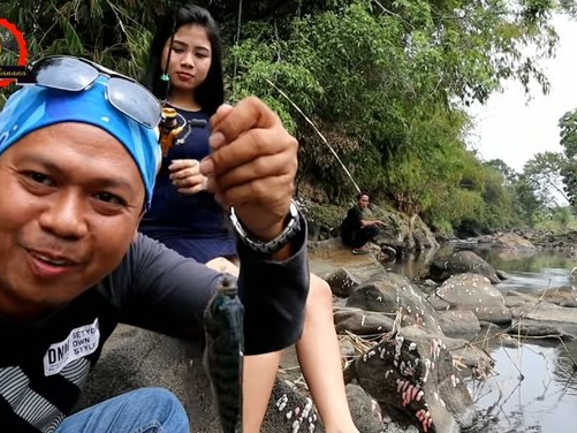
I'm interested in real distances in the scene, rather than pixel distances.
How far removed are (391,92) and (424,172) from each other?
9295 mm

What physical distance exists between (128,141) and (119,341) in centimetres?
177

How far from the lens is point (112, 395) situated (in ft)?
9.80

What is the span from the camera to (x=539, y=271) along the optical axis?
21204mm

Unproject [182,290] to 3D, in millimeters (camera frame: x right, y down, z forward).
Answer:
(-284, 200, 1862)

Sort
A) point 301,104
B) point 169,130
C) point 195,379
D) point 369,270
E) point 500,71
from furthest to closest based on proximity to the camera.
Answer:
point 500,71 > point 369,270 > point 301,104 > point 195,379 > point 169,130

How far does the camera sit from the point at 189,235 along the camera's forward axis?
2.81 m

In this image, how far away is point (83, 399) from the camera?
2896 mm

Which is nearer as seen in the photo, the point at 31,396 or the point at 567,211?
the point at 31,396

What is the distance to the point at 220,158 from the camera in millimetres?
1421

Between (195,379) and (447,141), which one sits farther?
(447,141)

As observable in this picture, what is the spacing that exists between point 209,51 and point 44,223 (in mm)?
1854

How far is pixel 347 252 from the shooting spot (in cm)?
1550

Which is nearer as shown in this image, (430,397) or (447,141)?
(430,397)

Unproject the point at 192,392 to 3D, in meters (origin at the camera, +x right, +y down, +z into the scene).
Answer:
(-0.44, 0.80, 3.16)

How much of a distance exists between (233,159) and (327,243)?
14.8 metres

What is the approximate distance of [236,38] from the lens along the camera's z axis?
12.2 metres

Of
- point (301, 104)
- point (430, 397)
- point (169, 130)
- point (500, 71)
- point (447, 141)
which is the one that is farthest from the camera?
point (447, 141)

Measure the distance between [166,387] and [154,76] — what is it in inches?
53.6

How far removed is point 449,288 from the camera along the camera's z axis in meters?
11.3

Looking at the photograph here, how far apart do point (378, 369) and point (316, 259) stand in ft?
31.1

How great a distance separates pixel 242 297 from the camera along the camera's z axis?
5.73 ft

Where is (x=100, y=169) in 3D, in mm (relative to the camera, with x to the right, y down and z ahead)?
(-384, -96, 1427)
